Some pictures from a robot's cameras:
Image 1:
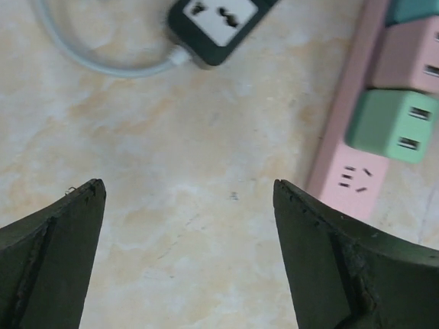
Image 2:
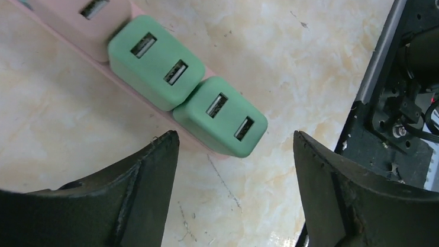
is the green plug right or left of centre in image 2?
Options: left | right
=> left
